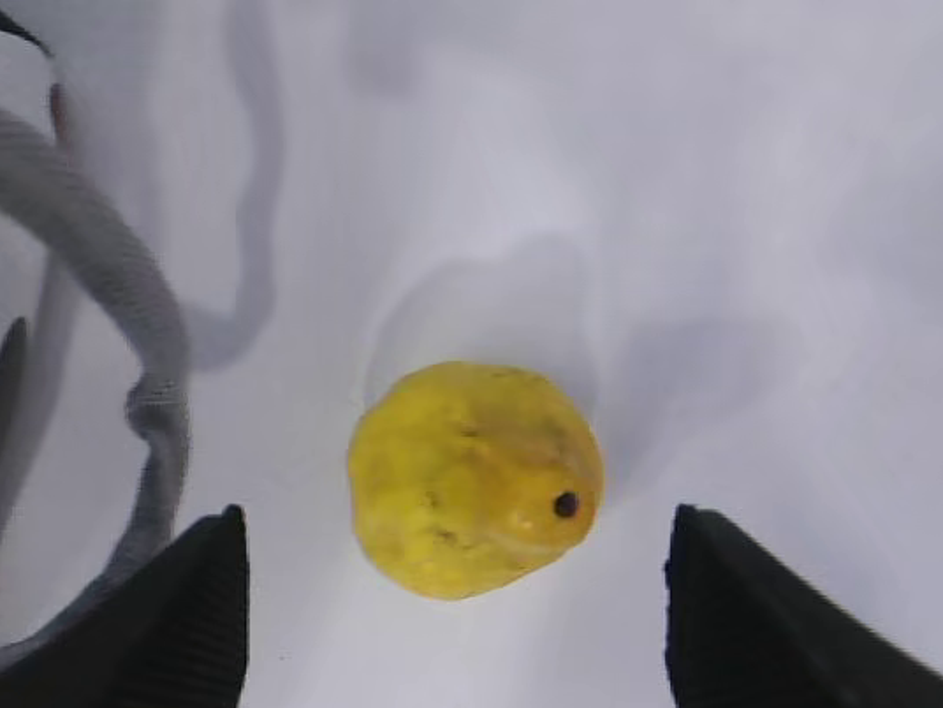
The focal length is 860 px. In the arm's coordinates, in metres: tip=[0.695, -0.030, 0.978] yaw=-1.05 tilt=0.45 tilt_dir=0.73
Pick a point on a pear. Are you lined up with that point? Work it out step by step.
Pear: pixel (477, 479)
Going straight down, the gripper lands at: (489, 489)
Offset right in the image ≈ -0.003 m
Offset up in the image ≈ 0.002 m
Image right, in the arm's axes = (cos(yaw), sin(yaw)) = (cos(-1.05), sin(-1.05)) = (0.498, -0.867)
Image up, in the arm's axes = (-sin(yaw), cos(yaw)) = (0.867, 0.498)
Move = offset right × image right + offset up × image up = -0.003 × (0.498, -0.867) + 0.002 × (0.867, 0.498) = (0.000, 0.004) m
Target = tip + move = (0.695, -0.030) + (0.000, 0.004) = (0.695, -0.026) m
Length of the move = √(0.000² + 0.004²) = 0.004 m
Lined up (within 0.02 m)? 0.004 < 0.02, so yes
